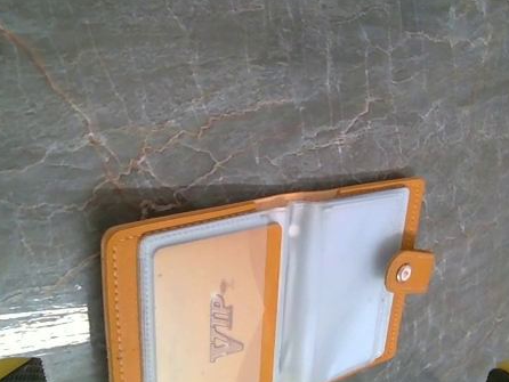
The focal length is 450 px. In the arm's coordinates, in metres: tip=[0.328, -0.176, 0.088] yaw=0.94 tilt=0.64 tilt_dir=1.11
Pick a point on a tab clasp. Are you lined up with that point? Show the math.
Tab clasp: pixel (410, 272)
Going straight down, the gripper lands at: (148, 270)
Error right in the picture ≈ 0.123 m
Error up in the picture ≈ -0.036 m
Picture right, in the arm's axes = (cos(yaw), sin(yaw)) = (cos(0.94), sin(0.94)) = (0.590, 0.808)
Picture up, in the arm's axes = (-sin(yaw), cos(yaw)) = (-0.808, 0.590)
Move = error right · picture right + error up · picture up = 0.123 · (0.590, 0.808) + (-0.036) · (-0.808, 0.590) = (0.102, 0.078) m
Goal = tip + move = (0.328, -0.176) + (0.102, 0.078) = (0.430, -0.098) m
Length of the move = √(0.102² + 0.078²) = 0.128 m
Lined up (within 0.02 m)? 0.128 ≥ 0.02, so no
